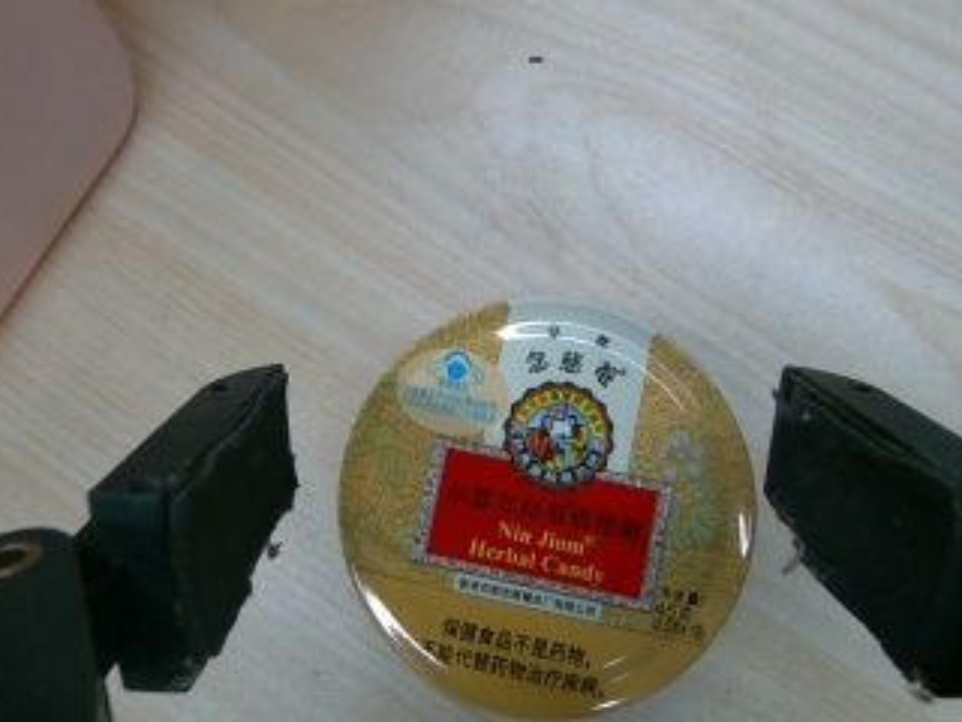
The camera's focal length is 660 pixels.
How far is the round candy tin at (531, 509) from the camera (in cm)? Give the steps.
True span ≈ 6.8 cm
Endpoints: (341, 509), (753, 509)
Apparent span = 753 - 341 = 412 px
Distance = focal length · true span / apparent span = 660 · 6.8 / 412 = 10.9 cm
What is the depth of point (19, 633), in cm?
5.1
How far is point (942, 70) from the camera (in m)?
0.136
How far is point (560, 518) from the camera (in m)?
0.108
